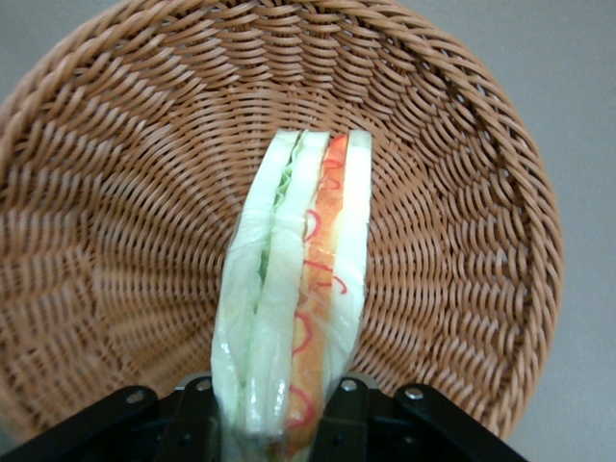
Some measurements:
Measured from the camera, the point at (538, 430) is 25.6cm away.
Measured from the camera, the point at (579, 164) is 23.9cm away.
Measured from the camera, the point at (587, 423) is 25.7cm away.
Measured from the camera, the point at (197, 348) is 22.8cm away.
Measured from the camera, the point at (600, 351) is 25.2cm away.
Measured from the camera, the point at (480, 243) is 20.6cm away.
